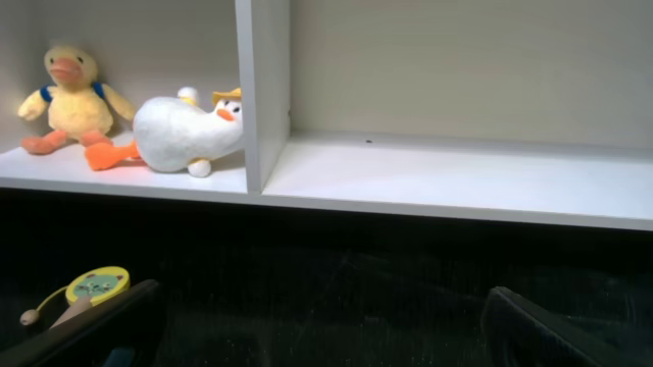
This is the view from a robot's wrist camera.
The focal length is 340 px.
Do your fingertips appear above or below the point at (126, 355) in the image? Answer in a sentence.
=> In the image, the fingertips are above the point at (126, 355).
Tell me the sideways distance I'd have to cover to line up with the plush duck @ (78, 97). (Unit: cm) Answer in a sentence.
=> The left-right offset of the plush duck @ (78, 97) with respect to the end effector is 29.1 cm left.
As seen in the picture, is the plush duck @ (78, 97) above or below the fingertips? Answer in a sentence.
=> The plush duck @ (78, 97) appears above the fingertips in the picture.
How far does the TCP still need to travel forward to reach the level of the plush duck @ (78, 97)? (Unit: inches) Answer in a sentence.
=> Moving straight along its axis, the tool tip reaches the level of the plush duck @ (78, 97) after 12.1 in.
